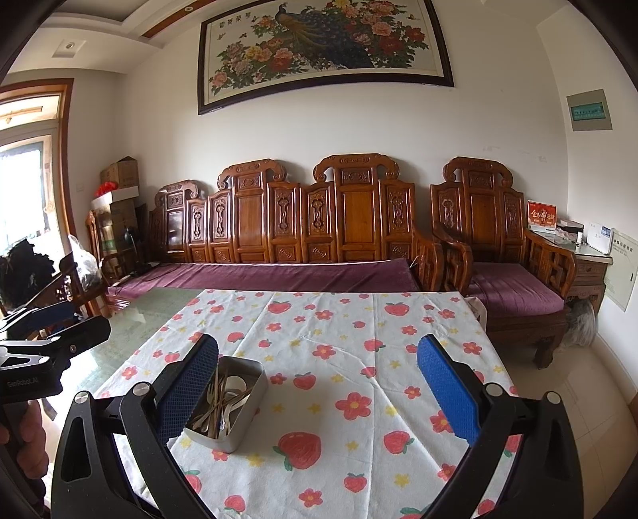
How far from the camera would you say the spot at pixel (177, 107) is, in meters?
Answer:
1.443 m
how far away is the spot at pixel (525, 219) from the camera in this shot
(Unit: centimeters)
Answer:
116.4 cm
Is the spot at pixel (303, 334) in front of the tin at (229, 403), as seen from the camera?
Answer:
Nope
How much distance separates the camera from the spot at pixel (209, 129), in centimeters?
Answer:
148.1 cm
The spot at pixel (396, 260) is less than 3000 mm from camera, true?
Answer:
Yep
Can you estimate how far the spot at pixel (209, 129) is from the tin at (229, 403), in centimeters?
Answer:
179.9 cm
